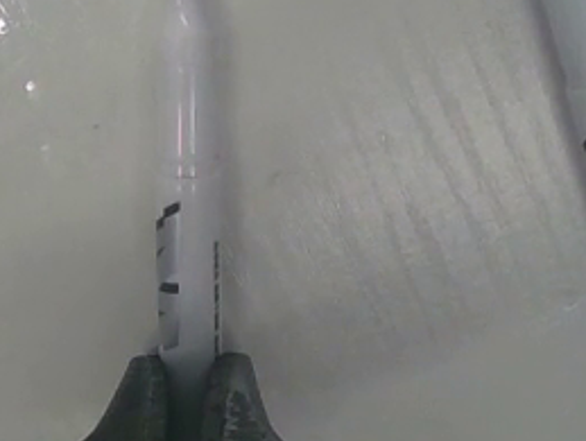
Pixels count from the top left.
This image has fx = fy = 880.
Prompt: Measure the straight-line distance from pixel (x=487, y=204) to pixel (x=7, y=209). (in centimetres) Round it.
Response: About 8 cm.

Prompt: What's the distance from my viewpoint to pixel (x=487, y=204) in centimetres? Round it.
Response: About 14 cm.

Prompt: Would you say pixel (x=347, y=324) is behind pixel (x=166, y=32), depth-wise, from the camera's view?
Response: Yes.

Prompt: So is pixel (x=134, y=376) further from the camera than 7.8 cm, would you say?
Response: Yes.

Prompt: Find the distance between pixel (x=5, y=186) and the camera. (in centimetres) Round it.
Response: About 13 cm.

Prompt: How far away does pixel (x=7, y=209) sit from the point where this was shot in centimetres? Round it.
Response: About 14 cm.

